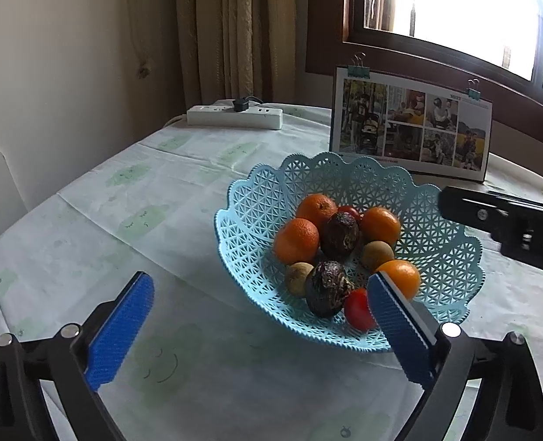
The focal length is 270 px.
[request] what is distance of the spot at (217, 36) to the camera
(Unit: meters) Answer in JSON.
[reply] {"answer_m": 0.642}
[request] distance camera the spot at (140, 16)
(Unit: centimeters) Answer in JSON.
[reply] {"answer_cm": 53.1}
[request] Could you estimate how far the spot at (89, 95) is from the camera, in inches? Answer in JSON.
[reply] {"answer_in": 20.5}
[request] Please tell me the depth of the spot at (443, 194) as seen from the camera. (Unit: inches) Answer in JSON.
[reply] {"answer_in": 5.1}
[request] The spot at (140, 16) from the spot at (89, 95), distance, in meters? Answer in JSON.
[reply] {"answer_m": 0.276}
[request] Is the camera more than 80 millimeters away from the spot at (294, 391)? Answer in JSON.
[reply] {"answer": true}
